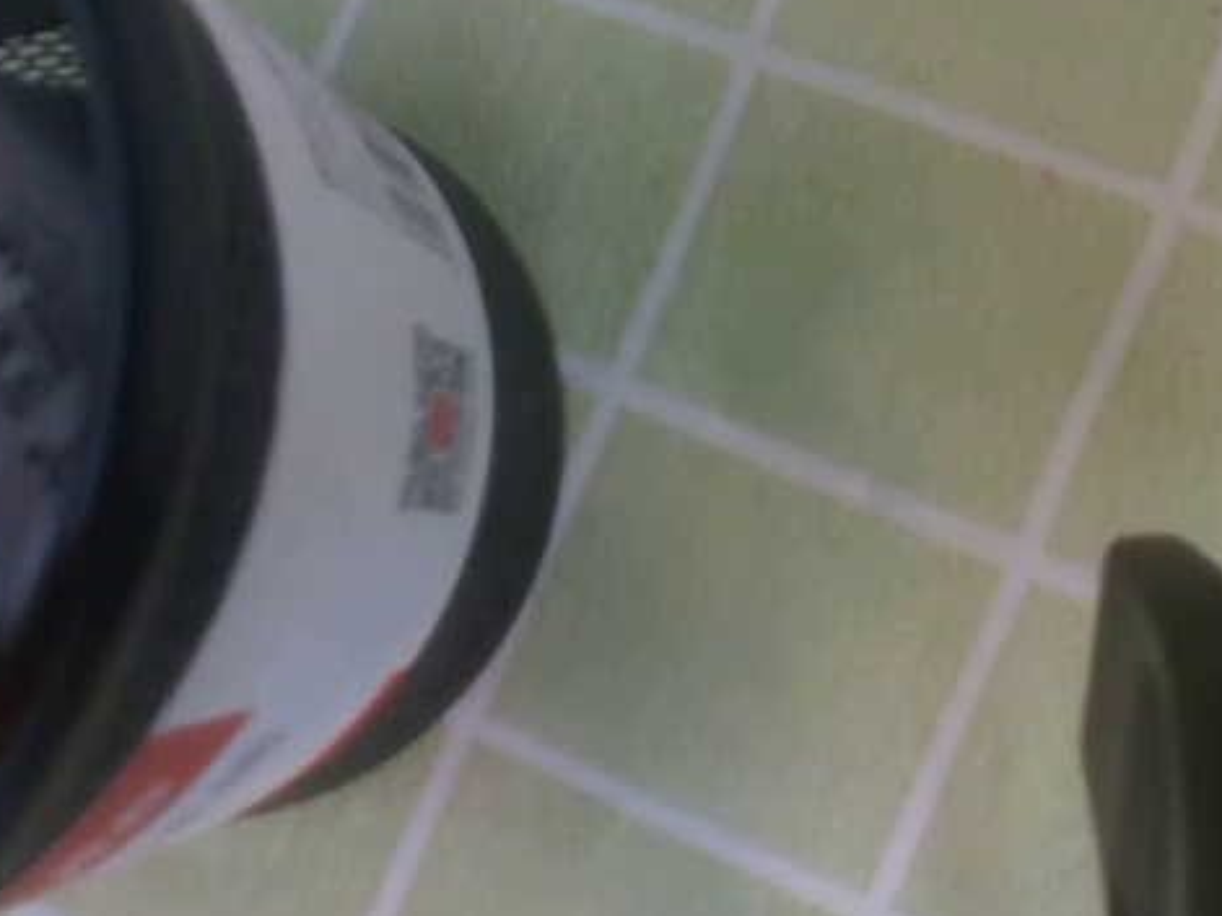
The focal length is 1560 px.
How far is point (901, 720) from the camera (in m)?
0.17
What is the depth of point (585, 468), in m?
0.18
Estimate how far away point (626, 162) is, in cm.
18.3
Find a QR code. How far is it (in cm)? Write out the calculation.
Location: (439, 452)
Edges: (431, 513), (447, 340)
Size in the image = sqrt((447 - 431)^2 + (513 - 340)^2) = 174 px
True size: about 1.5 cm
Distance from the camera = focal length * true size / size in the image = 1560 * 1.5 / 174 = 13.4 cm
